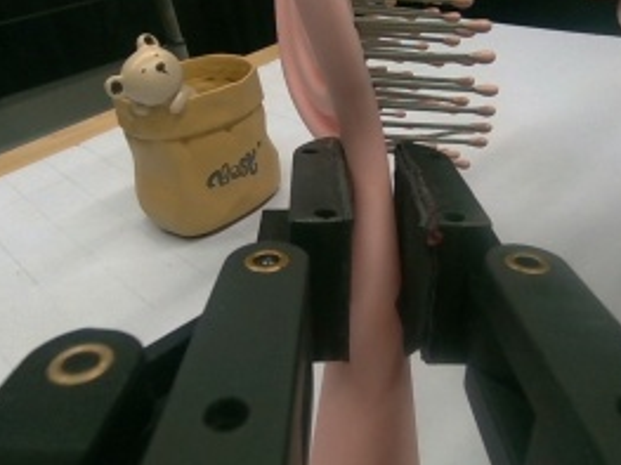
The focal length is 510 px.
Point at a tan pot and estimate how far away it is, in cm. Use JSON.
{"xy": [199, 159], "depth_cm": 26.3}
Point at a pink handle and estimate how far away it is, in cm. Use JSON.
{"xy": [360, 326], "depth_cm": 9.4}
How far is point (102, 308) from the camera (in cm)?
24.9
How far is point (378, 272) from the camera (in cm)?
9.8
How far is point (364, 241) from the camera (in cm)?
9.9
